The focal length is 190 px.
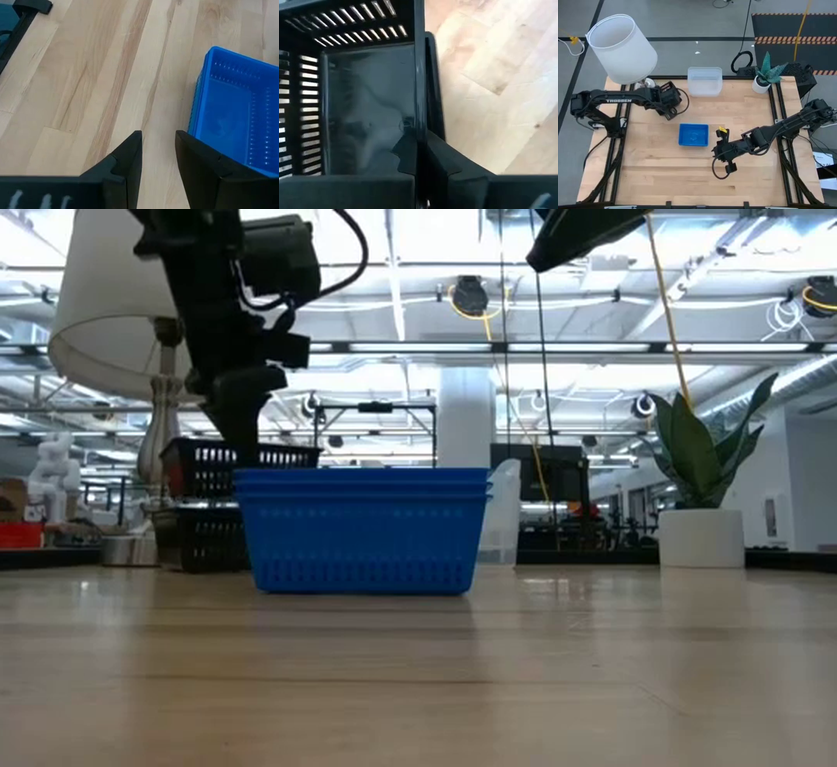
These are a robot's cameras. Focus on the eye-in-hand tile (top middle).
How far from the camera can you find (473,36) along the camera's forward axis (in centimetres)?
20.6

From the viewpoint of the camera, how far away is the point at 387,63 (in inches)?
6.59

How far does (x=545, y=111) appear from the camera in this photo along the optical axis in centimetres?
19.1

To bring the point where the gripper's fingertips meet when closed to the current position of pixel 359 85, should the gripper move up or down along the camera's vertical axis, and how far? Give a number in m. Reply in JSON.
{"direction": "up", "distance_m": 0.038}

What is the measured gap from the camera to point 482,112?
202 mm

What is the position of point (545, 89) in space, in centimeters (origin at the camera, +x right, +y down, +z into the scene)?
(12.1, -1.4, 19.2)

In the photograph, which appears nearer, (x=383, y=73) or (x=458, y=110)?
(x=383, y=73)

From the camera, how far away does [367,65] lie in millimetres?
171

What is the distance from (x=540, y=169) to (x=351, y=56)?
211mm

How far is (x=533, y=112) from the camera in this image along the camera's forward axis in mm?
193

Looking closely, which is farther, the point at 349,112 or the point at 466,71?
the point at 466,71

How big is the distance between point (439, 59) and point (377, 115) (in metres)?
0.10

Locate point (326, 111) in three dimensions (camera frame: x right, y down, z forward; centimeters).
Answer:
(-9.1, 0.7, 17.8)

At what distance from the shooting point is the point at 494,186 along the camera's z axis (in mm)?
37

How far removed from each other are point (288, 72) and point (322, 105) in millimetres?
43

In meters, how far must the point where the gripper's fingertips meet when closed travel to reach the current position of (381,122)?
0.07

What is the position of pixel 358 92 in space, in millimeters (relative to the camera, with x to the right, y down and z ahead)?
(-57, -11, 172)

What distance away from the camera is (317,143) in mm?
173

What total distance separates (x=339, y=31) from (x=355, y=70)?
1.44 inches

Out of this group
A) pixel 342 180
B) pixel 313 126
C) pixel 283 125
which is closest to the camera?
pixel 342 180

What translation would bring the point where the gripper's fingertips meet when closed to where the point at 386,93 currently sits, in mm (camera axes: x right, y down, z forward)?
(-29, -30, 57)

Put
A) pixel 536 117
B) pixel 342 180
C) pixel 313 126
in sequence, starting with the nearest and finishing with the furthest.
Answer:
pixel 342 180, pixel 313 126, pixel 536 117

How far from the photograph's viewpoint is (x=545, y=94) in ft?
0.63

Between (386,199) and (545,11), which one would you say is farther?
(545,11)

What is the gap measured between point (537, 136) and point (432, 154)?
158 mm

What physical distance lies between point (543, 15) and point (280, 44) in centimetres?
24.3

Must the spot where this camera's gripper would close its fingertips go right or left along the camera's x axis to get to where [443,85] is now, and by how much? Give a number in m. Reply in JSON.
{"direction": "right", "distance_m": 0.027}
